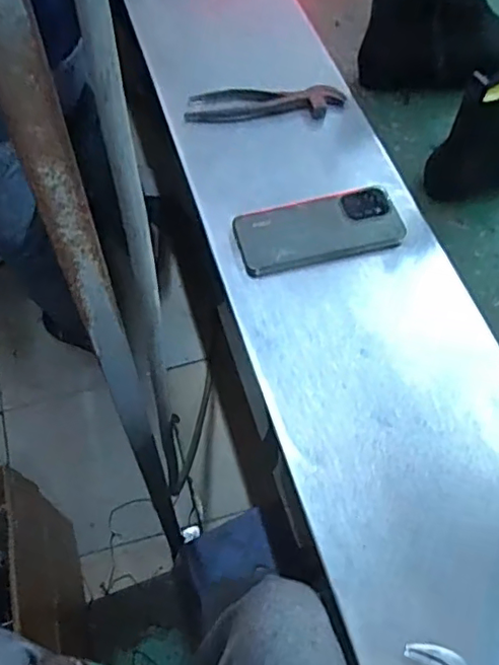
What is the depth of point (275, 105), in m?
0.707
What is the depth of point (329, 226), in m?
0.620
